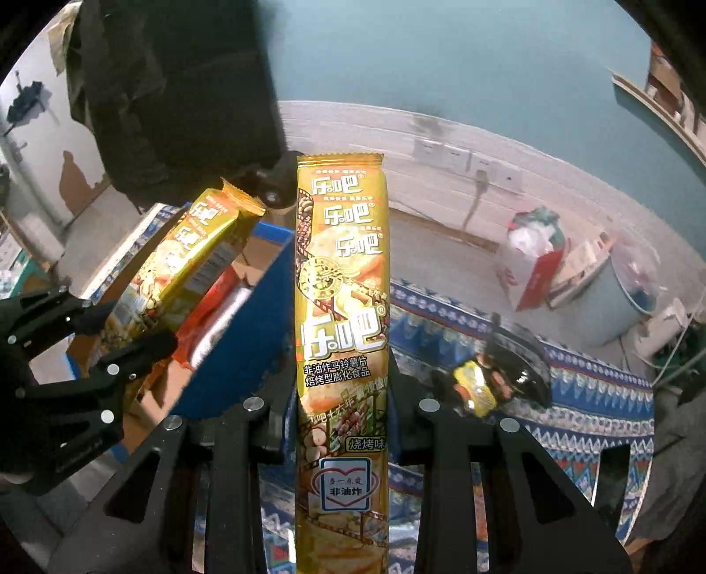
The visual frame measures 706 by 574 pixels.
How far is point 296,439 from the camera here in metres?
0.084

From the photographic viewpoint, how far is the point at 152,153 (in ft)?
1.687

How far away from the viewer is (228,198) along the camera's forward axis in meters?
0.136

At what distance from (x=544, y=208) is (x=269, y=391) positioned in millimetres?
781

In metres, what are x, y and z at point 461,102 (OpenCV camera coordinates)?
(0.313, -0.477, 0.540)

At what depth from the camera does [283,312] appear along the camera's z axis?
30.7cm

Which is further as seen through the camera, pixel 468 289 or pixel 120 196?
pixel 120 196

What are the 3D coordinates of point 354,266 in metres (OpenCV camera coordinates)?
(0.005, -0.007, 0.101)

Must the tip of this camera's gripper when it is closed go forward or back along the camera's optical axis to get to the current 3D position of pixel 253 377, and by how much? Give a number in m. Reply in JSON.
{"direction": "forward", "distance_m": 0.161}

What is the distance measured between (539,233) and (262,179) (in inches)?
33.70

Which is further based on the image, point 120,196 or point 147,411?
point 120,196

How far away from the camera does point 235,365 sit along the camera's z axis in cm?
24.8

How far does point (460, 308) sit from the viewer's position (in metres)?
0.321

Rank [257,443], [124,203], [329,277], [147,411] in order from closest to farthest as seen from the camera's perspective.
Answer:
[257,443] < [329,277] < [147,411] < [124,203]

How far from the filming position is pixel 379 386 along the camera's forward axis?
0.089 m

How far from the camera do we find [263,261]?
0.366m

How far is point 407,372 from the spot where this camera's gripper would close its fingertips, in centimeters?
19.7

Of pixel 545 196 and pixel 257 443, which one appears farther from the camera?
pixel 545 196

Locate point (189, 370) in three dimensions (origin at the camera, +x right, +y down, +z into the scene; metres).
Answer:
(-0.207, 0.115, 0.315)

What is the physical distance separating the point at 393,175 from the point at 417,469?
0.831 meters

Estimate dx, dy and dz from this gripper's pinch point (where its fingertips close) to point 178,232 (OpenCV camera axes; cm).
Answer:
(-9.2, -6.7, 0.2)

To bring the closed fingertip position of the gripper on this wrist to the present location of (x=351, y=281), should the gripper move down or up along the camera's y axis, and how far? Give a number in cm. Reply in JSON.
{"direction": "up", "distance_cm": 3.8}

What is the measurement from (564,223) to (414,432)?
800 mm

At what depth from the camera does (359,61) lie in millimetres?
566

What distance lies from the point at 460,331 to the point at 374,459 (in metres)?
0.266

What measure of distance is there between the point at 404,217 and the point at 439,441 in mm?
951

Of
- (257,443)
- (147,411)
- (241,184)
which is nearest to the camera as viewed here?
(257,443)
